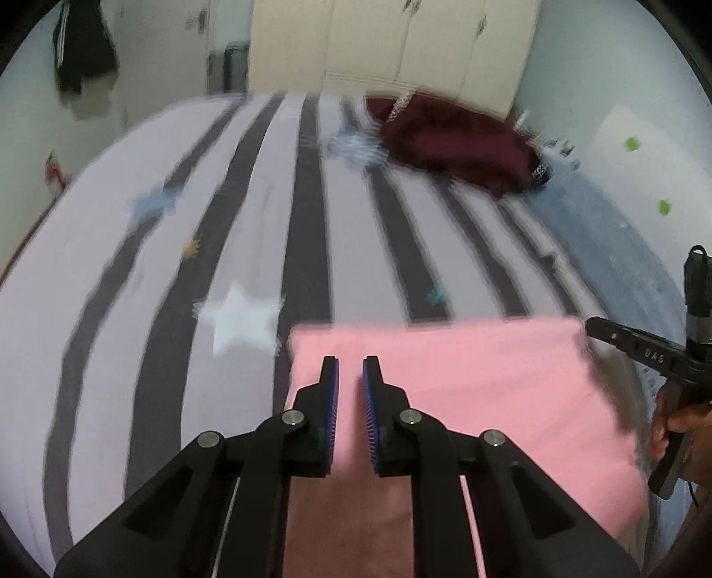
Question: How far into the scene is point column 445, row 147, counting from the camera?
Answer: It's about 15.7 inches away.

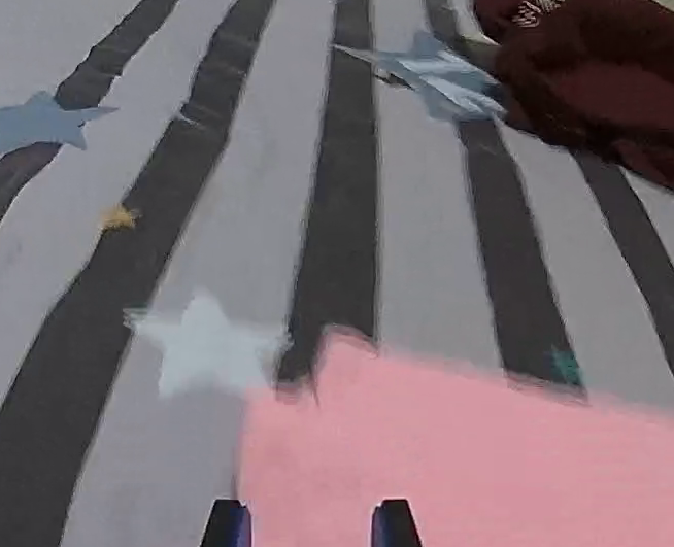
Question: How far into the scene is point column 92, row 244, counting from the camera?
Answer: It's about 11.6 inches away.

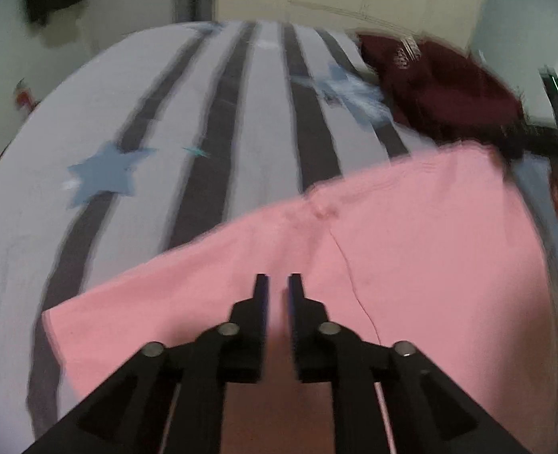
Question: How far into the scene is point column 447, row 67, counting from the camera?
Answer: It's about 9.8 inches away.

